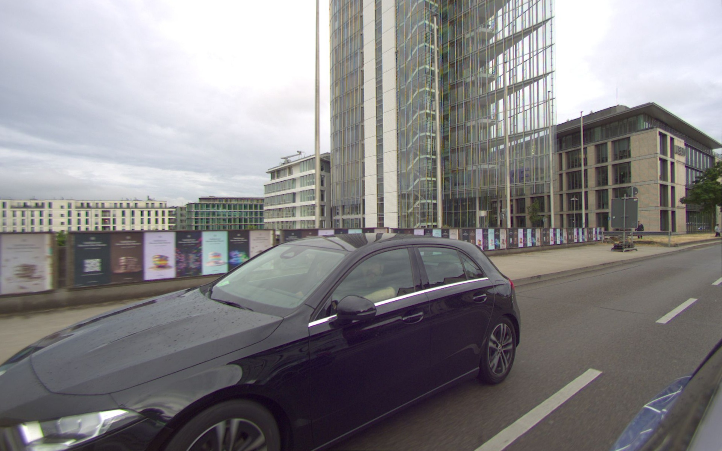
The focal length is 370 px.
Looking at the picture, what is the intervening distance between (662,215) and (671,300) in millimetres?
57975

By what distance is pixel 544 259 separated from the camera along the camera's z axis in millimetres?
13660

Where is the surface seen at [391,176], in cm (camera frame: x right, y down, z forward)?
(652, -793, 6838)

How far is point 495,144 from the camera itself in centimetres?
6201

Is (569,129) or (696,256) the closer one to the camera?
(696,256)

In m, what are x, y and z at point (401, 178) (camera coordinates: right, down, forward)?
(8.03, -7.28, 66.66)

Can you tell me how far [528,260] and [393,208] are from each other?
54.6m

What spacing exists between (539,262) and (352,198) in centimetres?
6624

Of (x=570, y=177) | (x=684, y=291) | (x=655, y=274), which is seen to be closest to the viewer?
(x=684, y=291)

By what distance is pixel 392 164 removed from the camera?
68311 millimetres

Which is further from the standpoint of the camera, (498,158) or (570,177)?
(570,177)

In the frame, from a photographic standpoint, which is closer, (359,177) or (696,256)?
(696,256)

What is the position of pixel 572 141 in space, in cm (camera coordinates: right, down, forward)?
(4024, -1430, 6939)

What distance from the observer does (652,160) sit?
53557mm

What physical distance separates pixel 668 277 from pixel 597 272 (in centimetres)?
171

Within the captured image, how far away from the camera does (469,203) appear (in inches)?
2503

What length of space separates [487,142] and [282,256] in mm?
63604

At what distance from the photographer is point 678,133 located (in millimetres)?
57832

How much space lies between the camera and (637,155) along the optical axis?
55552 mm

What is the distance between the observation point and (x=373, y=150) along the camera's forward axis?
72.5 meters

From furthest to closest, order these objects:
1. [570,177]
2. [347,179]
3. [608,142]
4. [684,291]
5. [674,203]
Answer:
[347,179], [570,177], [608,142], [674,203], [684,291]

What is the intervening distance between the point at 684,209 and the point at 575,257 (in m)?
61.8

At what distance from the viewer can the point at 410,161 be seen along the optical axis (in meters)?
69.4
